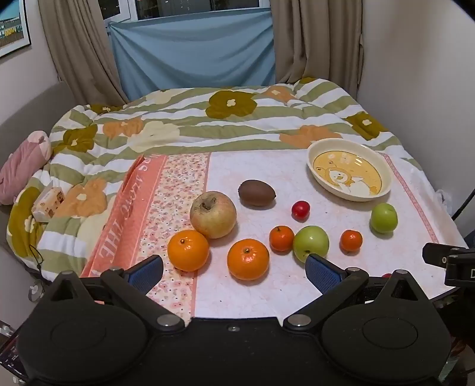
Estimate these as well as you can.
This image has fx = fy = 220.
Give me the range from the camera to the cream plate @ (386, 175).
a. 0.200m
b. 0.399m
b

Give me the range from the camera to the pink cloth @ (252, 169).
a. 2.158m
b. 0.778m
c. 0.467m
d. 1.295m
c

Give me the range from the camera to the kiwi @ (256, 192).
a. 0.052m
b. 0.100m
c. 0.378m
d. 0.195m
c

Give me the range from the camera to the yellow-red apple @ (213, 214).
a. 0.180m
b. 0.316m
b

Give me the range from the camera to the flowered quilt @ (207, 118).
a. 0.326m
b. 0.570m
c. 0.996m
c

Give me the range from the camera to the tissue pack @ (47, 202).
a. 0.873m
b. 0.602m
b

